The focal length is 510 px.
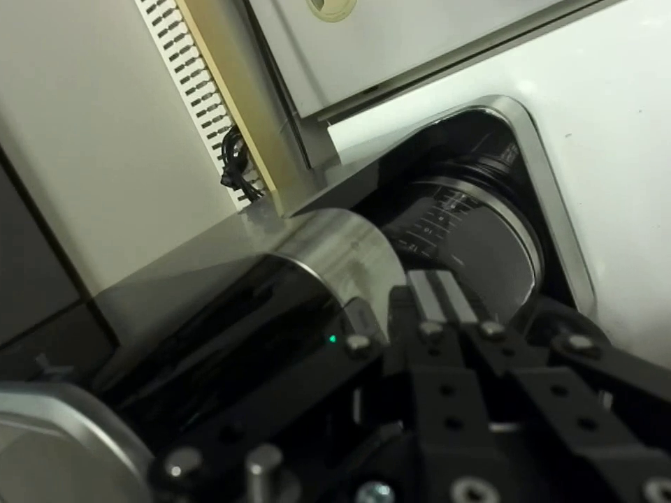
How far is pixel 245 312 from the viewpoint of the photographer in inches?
6.90

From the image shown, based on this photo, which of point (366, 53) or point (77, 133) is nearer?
point (77, 133)

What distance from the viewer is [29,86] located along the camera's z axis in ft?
1.540

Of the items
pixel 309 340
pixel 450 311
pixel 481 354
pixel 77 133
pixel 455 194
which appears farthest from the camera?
pixel 77 133

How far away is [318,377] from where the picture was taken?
0.107 metres

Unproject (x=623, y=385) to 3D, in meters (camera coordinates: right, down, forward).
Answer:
(0.062, 0.029, 0.110)

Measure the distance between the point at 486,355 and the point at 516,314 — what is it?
223mm

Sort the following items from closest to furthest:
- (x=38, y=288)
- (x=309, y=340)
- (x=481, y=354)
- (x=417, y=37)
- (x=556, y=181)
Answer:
(x=481, y=354)
(x=309, y=340)
(x=556, y=181)
(x=38, y=288)
(x=417, y=37)

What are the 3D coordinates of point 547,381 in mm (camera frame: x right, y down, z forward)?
(42, 26, 101)

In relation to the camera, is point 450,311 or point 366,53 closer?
point 450,311

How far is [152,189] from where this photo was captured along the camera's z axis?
542mm

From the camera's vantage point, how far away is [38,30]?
48.4cm

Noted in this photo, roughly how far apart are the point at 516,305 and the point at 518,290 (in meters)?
0.010

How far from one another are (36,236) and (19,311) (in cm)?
6.7

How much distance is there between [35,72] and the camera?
47.6 centimetres

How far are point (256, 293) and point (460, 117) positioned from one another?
0.248 m

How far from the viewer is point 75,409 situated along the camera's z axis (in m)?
0.134

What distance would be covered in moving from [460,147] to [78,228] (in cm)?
35.2

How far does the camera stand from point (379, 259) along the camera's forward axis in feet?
0.701

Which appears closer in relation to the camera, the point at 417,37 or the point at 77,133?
the point at 77,133

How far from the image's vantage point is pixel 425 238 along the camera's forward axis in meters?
0.307

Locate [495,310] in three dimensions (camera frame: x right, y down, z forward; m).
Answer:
(0.098, 0.036, 0.313)

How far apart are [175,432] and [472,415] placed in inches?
3.53
